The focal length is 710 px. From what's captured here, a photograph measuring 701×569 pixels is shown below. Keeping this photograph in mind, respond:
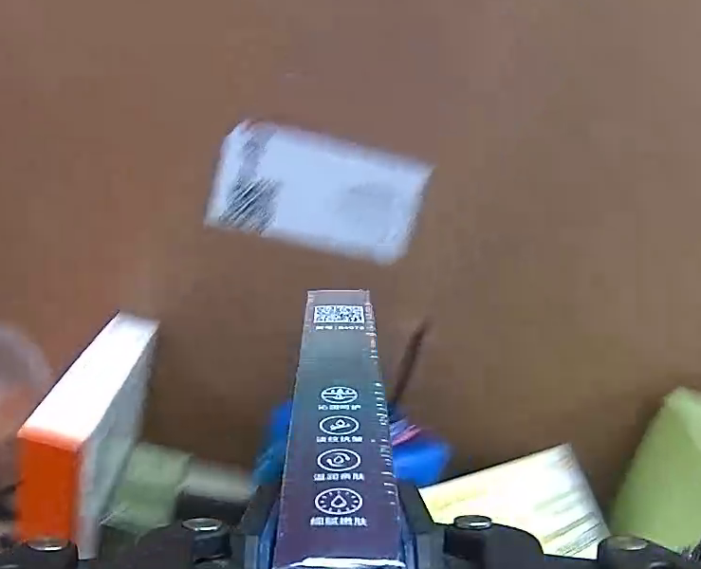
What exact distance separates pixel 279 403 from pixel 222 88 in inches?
5.52

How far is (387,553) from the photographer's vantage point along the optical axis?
106mm

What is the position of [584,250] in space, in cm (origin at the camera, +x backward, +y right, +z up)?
(-31.4, 10.7, 1.6)

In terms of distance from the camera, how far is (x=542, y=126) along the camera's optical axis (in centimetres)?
29.2

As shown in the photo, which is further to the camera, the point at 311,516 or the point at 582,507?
the point at 582,507

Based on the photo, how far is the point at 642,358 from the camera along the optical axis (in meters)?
0.338

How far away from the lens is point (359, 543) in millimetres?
108

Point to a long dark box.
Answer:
(337, 440)

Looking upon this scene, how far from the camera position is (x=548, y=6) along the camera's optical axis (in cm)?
27.4

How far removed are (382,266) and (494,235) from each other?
51mm

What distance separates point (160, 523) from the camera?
0.234 meters

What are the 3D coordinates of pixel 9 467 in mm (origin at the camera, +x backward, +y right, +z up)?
(-237, -127, -66)

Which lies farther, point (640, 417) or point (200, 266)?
point (640, 417)

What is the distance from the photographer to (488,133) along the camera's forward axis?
11.42 inches

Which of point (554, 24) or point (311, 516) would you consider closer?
point (311, 516)

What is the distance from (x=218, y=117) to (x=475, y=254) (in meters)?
0.123

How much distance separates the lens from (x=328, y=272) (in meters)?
0.301

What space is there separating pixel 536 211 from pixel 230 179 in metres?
0.131
